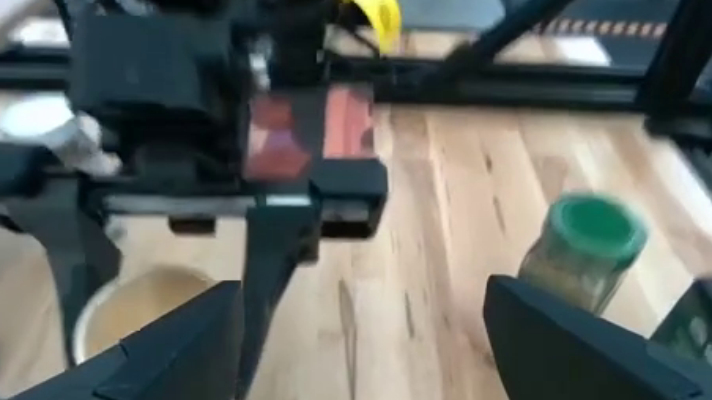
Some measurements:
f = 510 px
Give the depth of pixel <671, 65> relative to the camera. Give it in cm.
Estimated at 49.2 cm.
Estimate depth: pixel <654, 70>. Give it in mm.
The camera is 505 mm from pixel <654, 70>.
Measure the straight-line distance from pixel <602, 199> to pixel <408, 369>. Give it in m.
About 0.142 m.
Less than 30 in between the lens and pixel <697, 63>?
Yes
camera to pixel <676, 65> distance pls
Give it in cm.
That's 49.1 cm.
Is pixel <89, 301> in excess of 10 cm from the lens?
Yes
